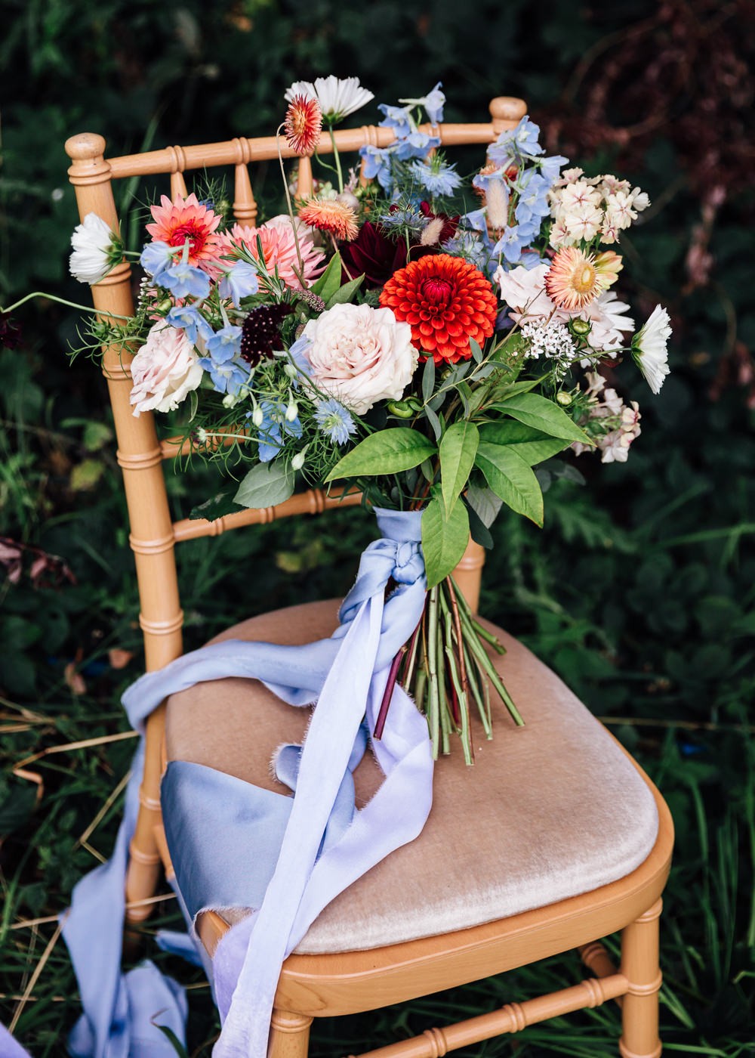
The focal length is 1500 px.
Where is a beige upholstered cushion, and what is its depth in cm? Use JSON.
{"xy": [479, 812], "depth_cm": 111.1}
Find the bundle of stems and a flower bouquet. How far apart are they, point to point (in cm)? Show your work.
Bundle of stems: pixel (448, 672), depth ≈ 117.7 cm
Flower bouquet: pixel (393, 347), depth ≈ 99.0 cm
Gap across the image ≈ 23.6 cm
Depth gap = 117.7 − 99.0 = 18.7 cm
Straight-line distance = √(gap across the image² + depth gap²) = √(23.6² + 18.7²) = 30.1 cm
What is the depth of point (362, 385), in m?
0.984
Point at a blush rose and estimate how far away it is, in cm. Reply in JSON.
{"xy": [359, 354], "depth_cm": 98.5}
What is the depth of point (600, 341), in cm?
106.3
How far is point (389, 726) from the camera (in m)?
1.142
